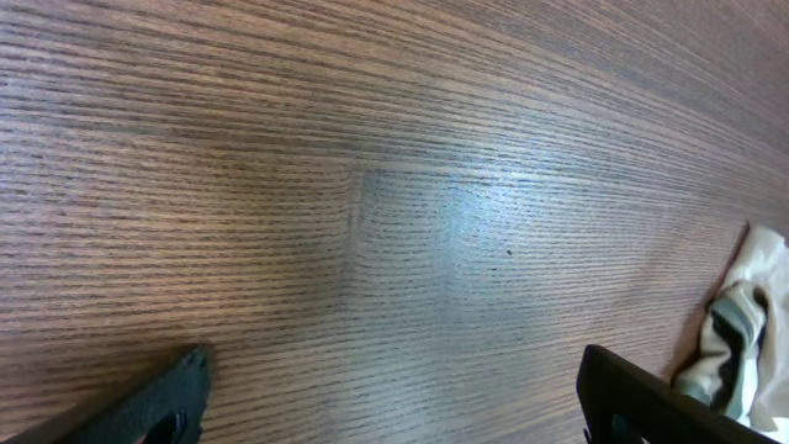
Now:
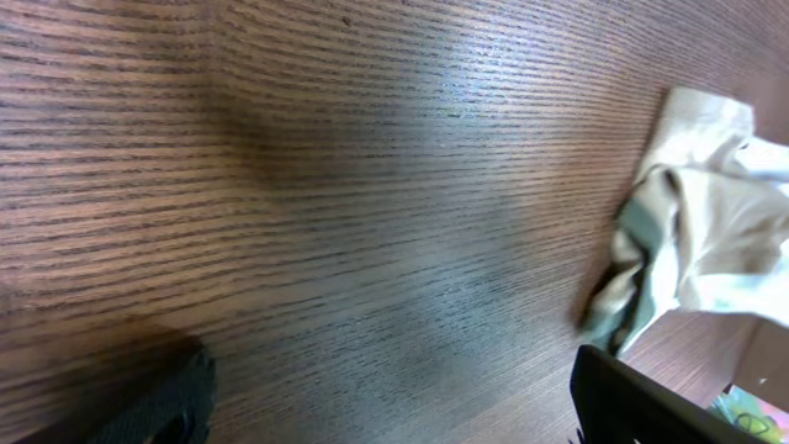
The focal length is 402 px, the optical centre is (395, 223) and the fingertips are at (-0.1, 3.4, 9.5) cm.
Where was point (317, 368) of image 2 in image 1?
out of view
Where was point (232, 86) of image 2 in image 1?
[449, 296]
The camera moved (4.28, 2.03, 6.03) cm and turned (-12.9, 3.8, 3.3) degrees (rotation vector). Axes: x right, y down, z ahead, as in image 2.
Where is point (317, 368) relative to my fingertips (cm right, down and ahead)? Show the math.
Match in image 1: out of view, so can't triangulate
Depth ≈ 11.9 cm
Right of the camera = (x − centre x) × depth / focal length = (317 − 395) × 11.9 / 402 = -2.3 cm
Down from the camera = (y − centre y) × depth / focal length = (368 − 223) × 11.9 / 402 = 4.3 cm
Offset = (right, down, depth) − fingertips = (-2.3, 4.3, 11.9) − (-0.1, 3.4, 9.5) = (-2.2, 0.9, 2.4) cm
Is that point where the fingertips would close? no
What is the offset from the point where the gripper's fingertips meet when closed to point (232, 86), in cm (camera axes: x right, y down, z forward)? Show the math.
Match in image 1: (449, 296)
Lens distortion: small
Corrected for the turn = (449, 296) rotated by (12.9, -3.8, -3.3) degrees = (423, 202)
Disparity in x = 423 − 232 = 191 px
Pixels from centre = 423 − 395 = 28 px
Depth = (focal length × move right − pixels from centre × move ahead) / disparity = (402 × 4.28 − 28 × 6.03) / 191 = (1720.56 − 168.84) / 191 = 1551.72 / 191 = 8.1 cm
Right of the camera = (x − centre x) × depth / focal length = (232 − 395) × 8.1 / 402 = -3.3 cm
Down from the camera = (y − centre y) × depth / focal length = (86 − 223) × 8.1 / 402 = -2.8 cm
Offset = (right, down, depth) − fingertips = (-3.3, -2.8, 8.1) − (-0.1, 3.4, 9.5) = (-3.2, -6.2, -1.4) cm
Is that point where the fingertips would close? no
